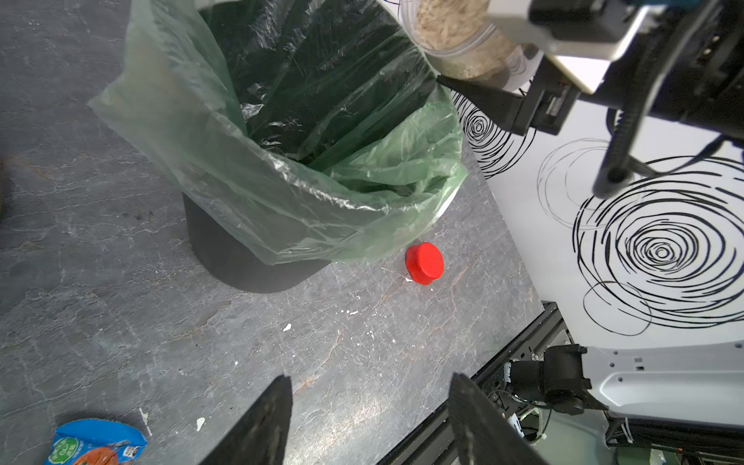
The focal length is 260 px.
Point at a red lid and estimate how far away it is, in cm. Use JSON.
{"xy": [424, 262], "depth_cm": 45.9}
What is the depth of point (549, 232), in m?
0.688
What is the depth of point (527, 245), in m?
0.733
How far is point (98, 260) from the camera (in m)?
0.257
